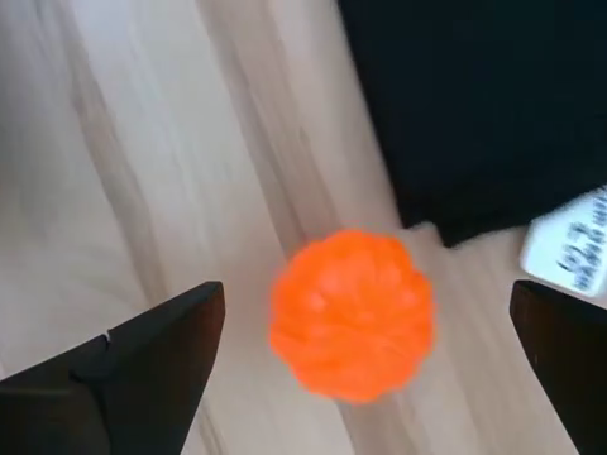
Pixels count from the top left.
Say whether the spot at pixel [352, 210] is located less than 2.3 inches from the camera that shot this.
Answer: no
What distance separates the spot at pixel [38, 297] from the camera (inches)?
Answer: Roughly 5.2 inches.
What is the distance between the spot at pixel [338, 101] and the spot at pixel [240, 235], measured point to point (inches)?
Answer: About 2.2 inches.
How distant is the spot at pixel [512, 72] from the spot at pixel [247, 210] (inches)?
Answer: Straight line: 4.0 inches.
